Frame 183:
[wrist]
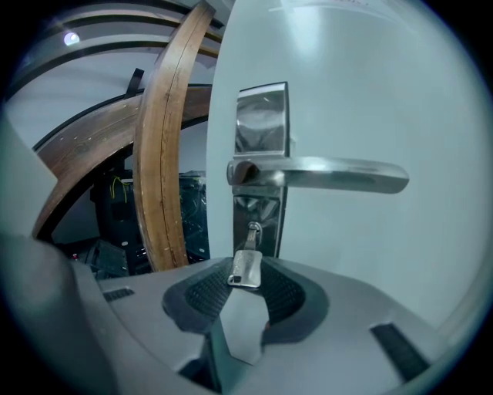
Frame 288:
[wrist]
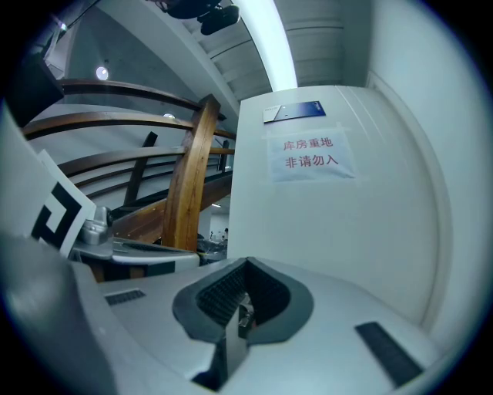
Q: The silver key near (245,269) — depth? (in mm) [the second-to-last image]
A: 100 mm
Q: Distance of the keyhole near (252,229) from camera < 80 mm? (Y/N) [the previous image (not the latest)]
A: N
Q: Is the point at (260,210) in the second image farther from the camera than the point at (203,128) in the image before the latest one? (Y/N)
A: N
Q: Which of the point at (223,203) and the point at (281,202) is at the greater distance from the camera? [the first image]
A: the point at (223,203)
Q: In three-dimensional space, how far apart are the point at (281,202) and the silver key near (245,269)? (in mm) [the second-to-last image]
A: 78 mm
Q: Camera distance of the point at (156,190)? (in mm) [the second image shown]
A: 1609 mm
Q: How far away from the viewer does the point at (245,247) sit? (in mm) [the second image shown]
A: 375 mm
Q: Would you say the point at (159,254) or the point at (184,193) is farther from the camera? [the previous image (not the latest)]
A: the point at (184,193)
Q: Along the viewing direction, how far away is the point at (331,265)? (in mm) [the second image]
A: 267 mm
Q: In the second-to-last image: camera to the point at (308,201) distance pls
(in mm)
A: 120 mm
